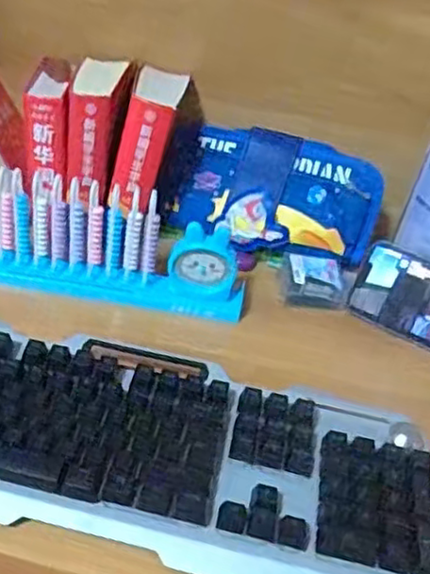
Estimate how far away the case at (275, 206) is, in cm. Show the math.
Edge pixels: (189, 170), (378, 219)
True span: about 19.7 cm
Apparent span = sqrt((378 - 189)^2 + (219 - 170)^2) = 195 px
Focal length: about 660 px
Depth = focal length * true span / apparent span = 660 * 19.7 / 195 = 66.7 cm
